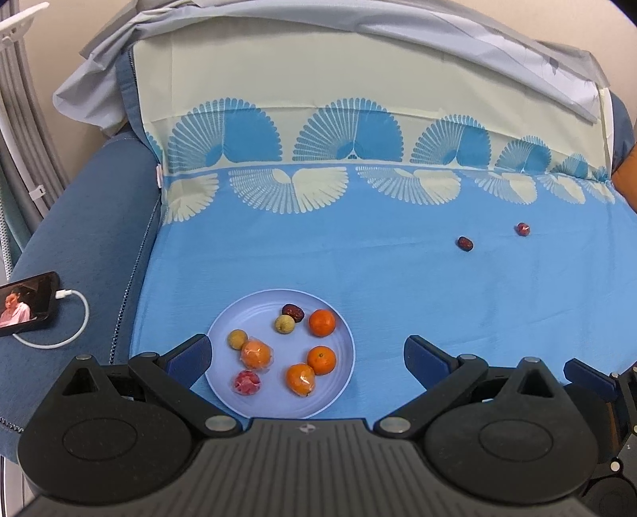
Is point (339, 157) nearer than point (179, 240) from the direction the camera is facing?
No

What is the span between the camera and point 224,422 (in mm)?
60

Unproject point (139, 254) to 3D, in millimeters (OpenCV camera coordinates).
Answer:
(-314, -20, 481)

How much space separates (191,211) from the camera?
61.4 centimetres

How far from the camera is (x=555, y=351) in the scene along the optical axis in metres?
0.37

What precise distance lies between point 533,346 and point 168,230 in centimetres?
73.2

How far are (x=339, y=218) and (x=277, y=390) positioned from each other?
36.6 cm

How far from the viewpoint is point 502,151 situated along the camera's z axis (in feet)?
2.37

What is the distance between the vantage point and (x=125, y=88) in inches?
19.45

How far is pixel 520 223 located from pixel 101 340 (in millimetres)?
845

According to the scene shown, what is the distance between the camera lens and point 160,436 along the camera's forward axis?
0.05 m

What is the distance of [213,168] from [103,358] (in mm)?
488

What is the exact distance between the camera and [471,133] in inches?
26.84

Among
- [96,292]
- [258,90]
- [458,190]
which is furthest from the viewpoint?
[458,190]

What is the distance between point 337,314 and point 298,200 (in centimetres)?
31.0

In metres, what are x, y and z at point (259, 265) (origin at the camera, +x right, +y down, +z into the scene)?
(-0.090, -0.001, 0.518)

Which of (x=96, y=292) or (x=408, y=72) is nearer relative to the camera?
(x=96, y=292)

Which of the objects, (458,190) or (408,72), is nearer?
(408,72)

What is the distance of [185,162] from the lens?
2.014 ft

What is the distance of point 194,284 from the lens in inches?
18.98

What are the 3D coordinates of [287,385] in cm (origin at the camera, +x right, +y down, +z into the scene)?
(-3.0, 15.6, 36.4)

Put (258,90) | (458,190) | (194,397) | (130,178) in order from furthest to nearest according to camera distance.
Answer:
(458,190), (258,90), (130,178), (194,397)

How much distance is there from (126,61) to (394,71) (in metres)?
0.63
